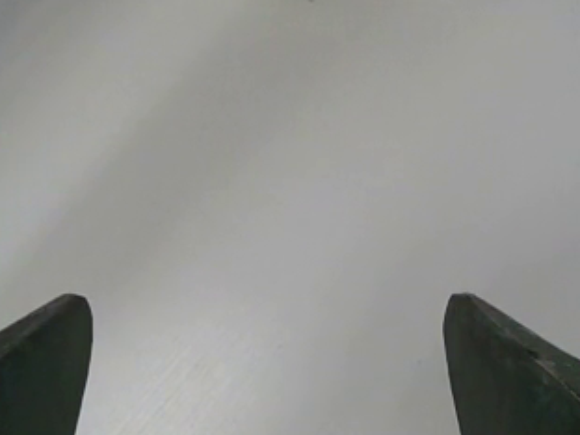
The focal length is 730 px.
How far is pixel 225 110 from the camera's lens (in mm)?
536

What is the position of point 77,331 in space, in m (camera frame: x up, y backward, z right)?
(-0.022, -0.137, -0.040)

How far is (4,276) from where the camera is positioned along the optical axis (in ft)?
1.750

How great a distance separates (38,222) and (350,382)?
0.275 meters

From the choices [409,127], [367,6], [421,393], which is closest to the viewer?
[421,393]

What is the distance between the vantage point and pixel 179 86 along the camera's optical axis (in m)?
0.562

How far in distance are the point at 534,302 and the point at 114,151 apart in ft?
1.059

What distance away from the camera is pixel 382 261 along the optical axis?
17.40 inches

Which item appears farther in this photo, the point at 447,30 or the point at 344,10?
the point at 344,10

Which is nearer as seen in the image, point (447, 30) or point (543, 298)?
point (543, 298)

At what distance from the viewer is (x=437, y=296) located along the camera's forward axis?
421mm

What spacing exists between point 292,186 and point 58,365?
1.203 ft

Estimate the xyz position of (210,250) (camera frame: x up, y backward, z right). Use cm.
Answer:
(-2.2, -48.5, -5.3)

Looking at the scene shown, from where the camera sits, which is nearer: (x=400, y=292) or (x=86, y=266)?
(x=400, y=292)

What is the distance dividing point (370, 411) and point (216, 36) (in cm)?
31.9

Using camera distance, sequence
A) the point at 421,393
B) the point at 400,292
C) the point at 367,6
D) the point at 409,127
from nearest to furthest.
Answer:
1. the point at 421,393
2. the point at 400,292
3. the point at 409,127
4. the point at 367,6

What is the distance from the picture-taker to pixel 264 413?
16.62 inches

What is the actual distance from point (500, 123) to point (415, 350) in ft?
0.508

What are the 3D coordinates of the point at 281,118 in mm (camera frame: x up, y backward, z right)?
(70, -516, -6)

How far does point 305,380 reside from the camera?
0.423m

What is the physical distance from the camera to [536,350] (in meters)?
0.111

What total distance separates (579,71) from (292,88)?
192mm

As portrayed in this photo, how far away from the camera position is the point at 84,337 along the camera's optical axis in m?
0.142
